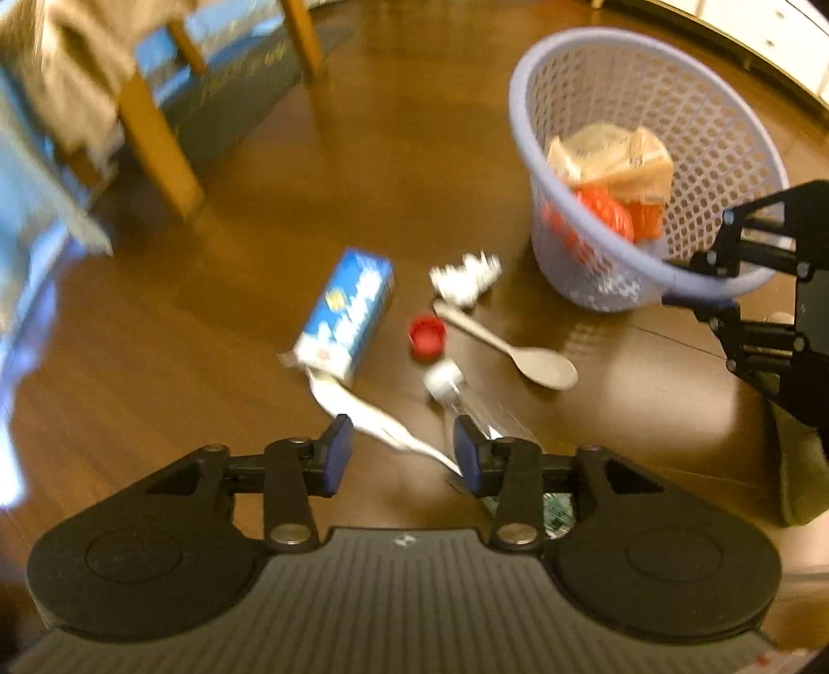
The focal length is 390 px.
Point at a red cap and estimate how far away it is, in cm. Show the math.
Position in the image: (427, 331)
Edge pixels: (409, 338), (445, 338)
Apparent size = 445 - 409 = 36 px
True size ≈ 3.5 cm
Depth = focal length × true size / apparent size = 390 × 3.5 / 36 = 37.9 cm
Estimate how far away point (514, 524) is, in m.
0.062
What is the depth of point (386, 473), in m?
0.330
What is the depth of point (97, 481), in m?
0.330
